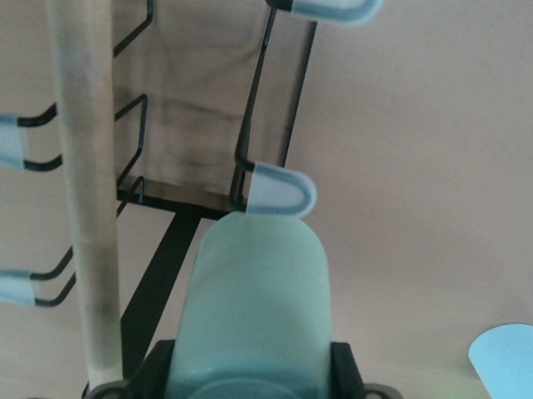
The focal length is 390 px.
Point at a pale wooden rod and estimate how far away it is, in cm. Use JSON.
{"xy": [82, 177], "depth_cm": 11.0}
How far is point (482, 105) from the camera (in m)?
0.266
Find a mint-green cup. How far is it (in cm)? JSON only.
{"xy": [251, 338], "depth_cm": 12.5}
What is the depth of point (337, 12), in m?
0.106
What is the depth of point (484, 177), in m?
0.295
